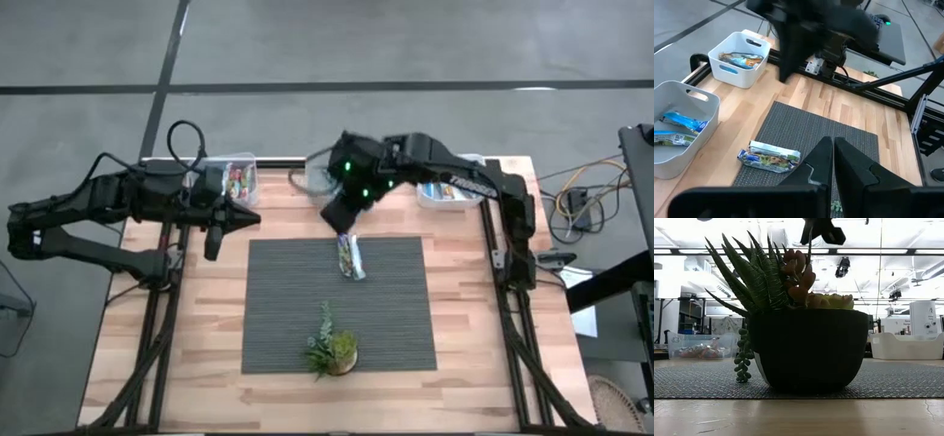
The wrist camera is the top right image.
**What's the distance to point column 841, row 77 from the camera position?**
~0.772 m

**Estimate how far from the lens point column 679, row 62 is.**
~1.894 m

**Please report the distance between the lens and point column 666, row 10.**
~2.455 m

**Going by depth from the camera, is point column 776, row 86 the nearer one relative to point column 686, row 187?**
nope

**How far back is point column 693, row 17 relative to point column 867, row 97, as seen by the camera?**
~1.743 m

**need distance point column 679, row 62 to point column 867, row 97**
~1.826 m

